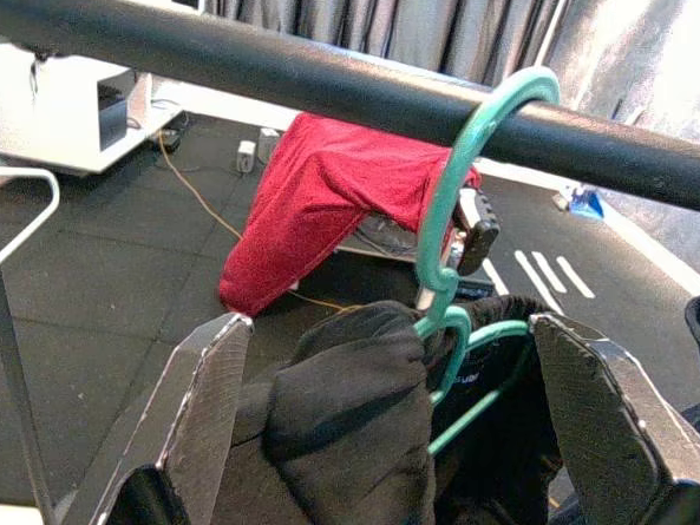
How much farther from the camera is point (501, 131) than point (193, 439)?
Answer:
approx. 6 cm
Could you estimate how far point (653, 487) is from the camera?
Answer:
approx. 7 cm
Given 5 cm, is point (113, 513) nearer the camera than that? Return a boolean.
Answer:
false
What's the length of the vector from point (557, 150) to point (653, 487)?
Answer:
approx. 10 cm
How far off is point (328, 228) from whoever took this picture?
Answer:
approx. 121 cm
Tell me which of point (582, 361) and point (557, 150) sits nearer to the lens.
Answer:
point (582, 361)
